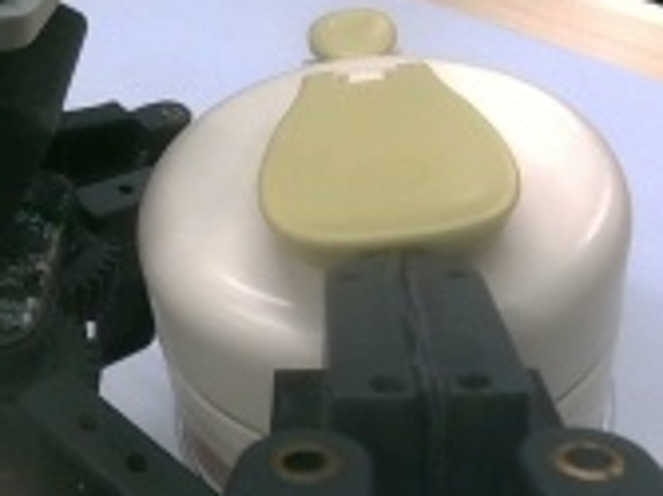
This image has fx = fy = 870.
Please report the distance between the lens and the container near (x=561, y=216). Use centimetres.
10.7 centimetres

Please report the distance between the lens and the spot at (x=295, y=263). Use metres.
0.100 metres

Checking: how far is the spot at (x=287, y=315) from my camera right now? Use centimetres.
9.7 centimetres

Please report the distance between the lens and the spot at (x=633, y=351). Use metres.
0.252 metres

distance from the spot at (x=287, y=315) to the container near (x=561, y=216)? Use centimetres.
3.6 centimetres

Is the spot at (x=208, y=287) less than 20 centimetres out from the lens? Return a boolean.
true

